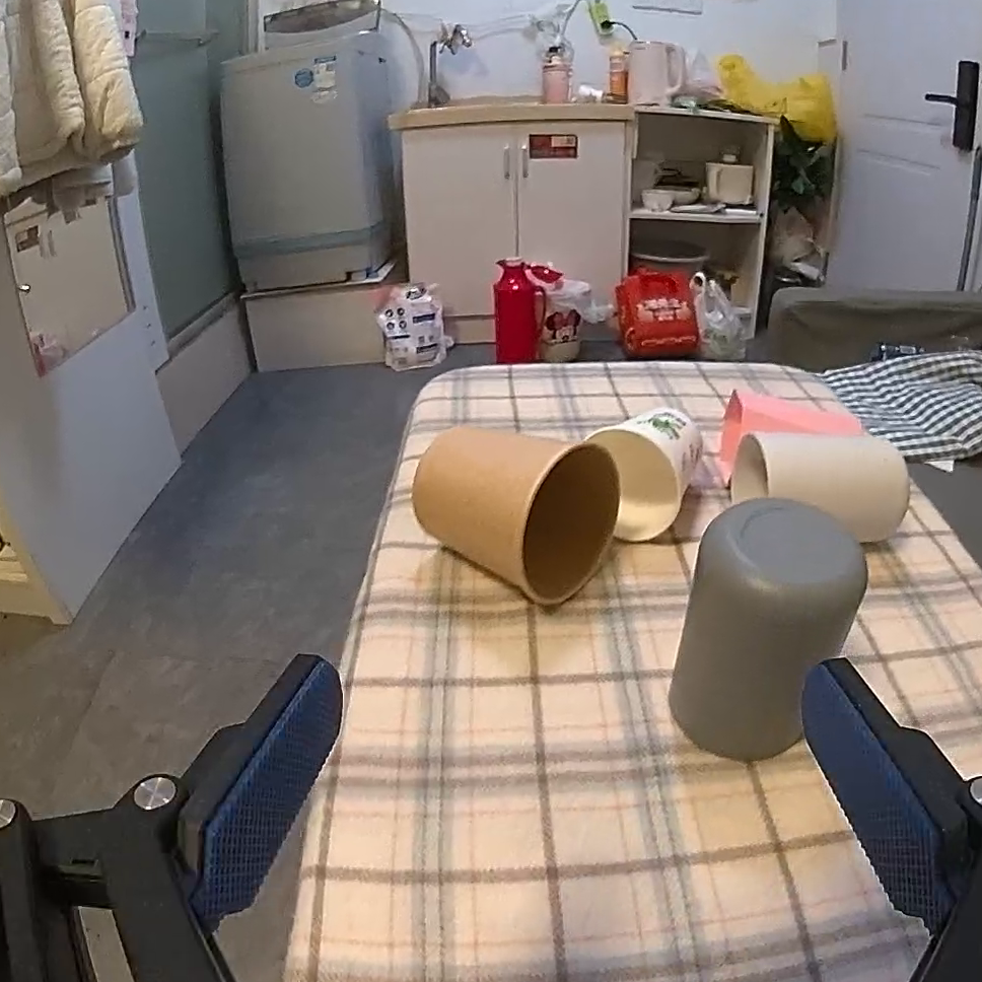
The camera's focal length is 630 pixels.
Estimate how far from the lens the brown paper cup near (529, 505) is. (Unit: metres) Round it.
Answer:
Its depth is about 0.29m.
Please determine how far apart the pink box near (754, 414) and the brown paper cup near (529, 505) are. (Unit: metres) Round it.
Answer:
~0.19m
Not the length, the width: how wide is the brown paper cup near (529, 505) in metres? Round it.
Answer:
Something like 0.07m.
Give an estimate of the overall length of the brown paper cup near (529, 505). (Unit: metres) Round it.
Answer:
Estimated 0.12m.
